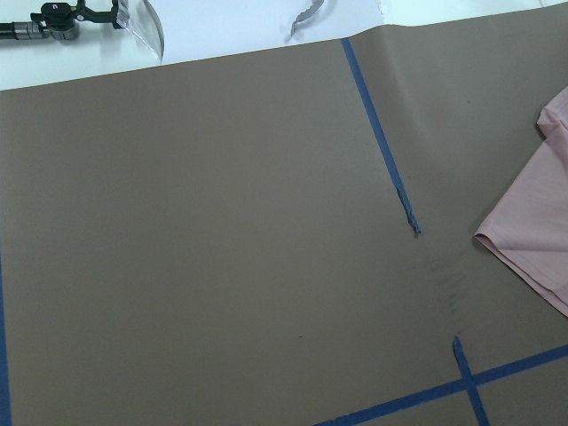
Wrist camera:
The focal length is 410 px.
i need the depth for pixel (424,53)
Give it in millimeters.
505 mm.

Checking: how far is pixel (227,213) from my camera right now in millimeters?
419 mm.

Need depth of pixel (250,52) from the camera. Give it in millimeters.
482 mm.

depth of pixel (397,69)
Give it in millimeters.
494 mm.

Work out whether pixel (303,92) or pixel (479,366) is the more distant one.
Pixel (303,92).

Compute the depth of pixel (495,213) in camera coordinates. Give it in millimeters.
443 mm.

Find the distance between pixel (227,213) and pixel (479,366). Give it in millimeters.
287 mm.

